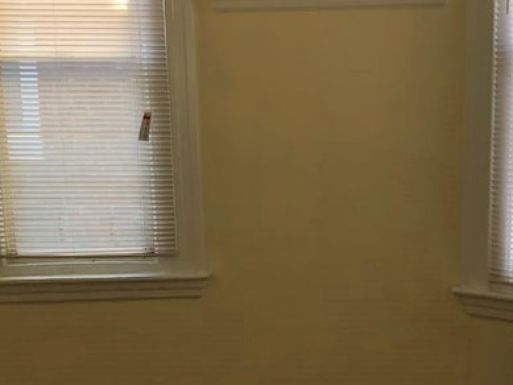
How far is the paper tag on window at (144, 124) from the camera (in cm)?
303.1
